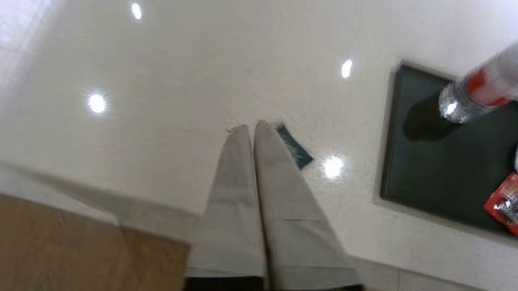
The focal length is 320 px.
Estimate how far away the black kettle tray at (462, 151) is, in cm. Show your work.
Physical size ≈ 21.5 cm
Opposite edges: (388, 131), (513, 166)
Size in pixels = √((513 − 388)² + (166 − 131)²) = 130 px
Distance from the camera = focal length × physical size ÷ size in pixels = 320 × 21.5 ÷ 130 = 52.9 cm
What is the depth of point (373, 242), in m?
0.461
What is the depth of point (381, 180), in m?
0.492
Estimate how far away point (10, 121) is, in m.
0.461
